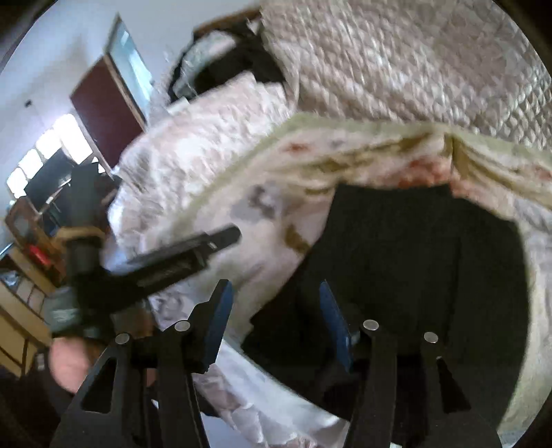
the camera and point x=417, y=193 more than 12 centimeters apart?
[a] No [b] Yes
Answer: [b] Yes
Which is closer: the pants near x=420, y=261, point x=288, y=269?
[a] the pants near x=420, y=261 [b] point x=288, y=269
Answer: [a] the pants near x=420, y=261
Say the depth of point x=279, y=242.
[a] 84.5 centimeters [b] 160.4 centimeters [c] 44.5 centimeters [d] 23.4 centimeters
Answer: [d] 23.4 centimeters
camera to point x=161, y=306 longer than camera to point x=308, y=161?
[a] Yes [b] No
Answer: [b] No
what depth is point x=148, y=223 at
[a] 41.4 centimeters [b] 22.9 centimeters
Answer: [a] 41.4 centimeters
Straight-line distance, point x=406, y=286 to the pants near x=420, y=261? Measure in centimetres.
Answer: 2.4 centimeters
